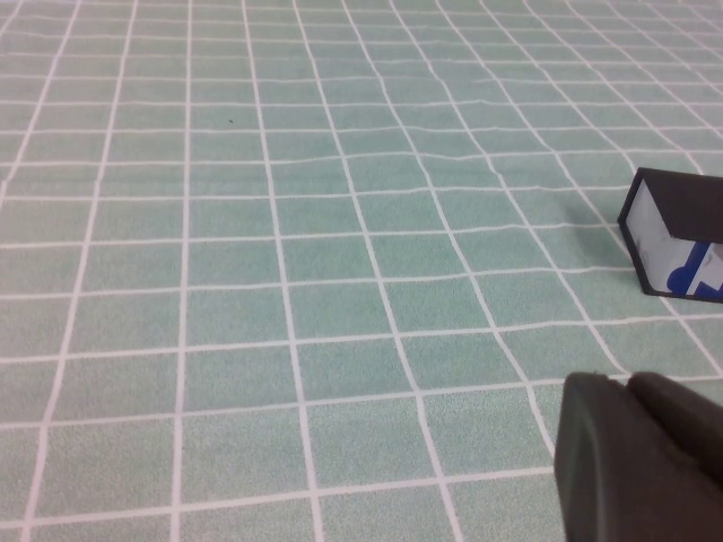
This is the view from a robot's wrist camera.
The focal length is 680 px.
Distance from camera to pixel (499,186) minus distance to the case at pixel (678,242): what is it?
=> 91 mm
How far is pixel (104,244) from where the picture was taken?
=> 359 mm
Find the distance between pixel (176,259) and the camera.
=> 354 mm
Camera-wise, pixel (342,141) or pixel (381,324), which is closer?
=> pixel (381,324)
Would pixel (603,281) be more than 220 mm from the camera in this shot?
=> yep
From the camera, how far is pixel (147,204)?
=> 391 mm
